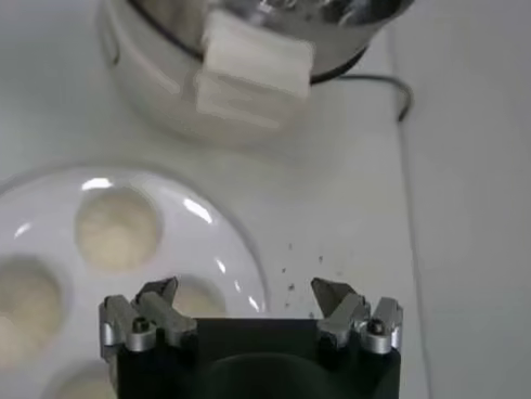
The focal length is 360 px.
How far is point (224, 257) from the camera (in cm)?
38.6
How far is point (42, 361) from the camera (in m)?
0.324
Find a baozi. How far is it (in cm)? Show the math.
Location: (117, 229)
Endpoints: (80, 252), (153, 209)
Size in the image = sqrt((153 - 80)^2 + (252 - 209)^2) = 85 px
Actual size ≈ 8.3 cm
Depth = focal length * actual size / size in the image = 360 * 8.3 / 85 = 35.2 cm
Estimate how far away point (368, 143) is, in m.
0.487
